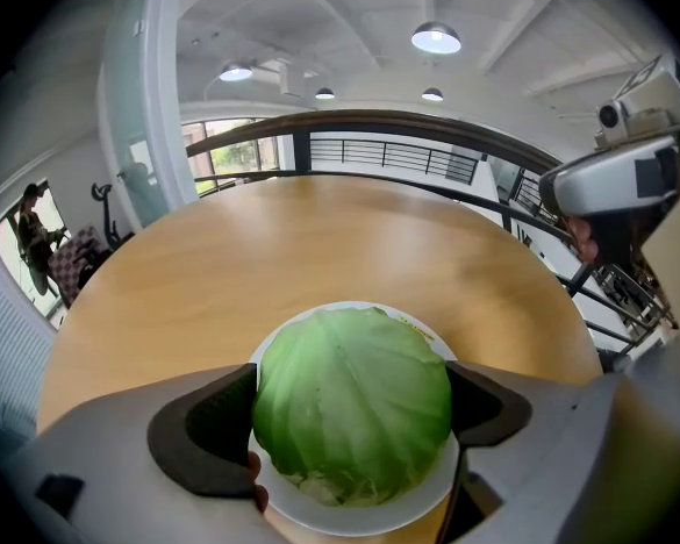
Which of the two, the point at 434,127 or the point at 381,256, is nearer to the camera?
the point at 381,256

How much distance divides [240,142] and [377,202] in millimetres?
805

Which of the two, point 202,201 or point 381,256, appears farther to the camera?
point 202,201

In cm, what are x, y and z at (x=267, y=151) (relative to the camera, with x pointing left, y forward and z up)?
(221.6, 461.9, 365.8)

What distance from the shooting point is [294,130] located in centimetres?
57.4

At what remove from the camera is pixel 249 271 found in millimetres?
205

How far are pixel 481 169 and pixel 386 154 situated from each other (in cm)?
307.8

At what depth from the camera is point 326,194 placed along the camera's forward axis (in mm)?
422

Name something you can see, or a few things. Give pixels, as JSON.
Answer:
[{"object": "green cabbage", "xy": [353, 389]}, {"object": "white dish", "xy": [363, 521]}]

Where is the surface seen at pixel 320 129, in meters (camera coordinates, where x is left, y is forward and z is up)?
(0.078, 0.544, 0.519)

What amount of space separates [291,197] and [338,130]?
0.35 m

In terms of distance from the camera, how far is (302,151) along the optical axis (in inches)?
24.98

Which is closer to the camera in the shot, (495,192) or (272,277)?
(272,277)

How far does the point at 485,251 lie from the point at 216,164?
5569 mm

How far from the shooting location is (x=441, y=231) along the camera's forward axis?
278 millimetres

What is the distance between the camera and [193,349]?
12.6cm

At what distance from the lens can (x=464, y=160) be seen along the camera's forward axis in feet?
14.37

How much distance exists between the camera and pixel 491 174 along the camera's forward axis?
12.228ft
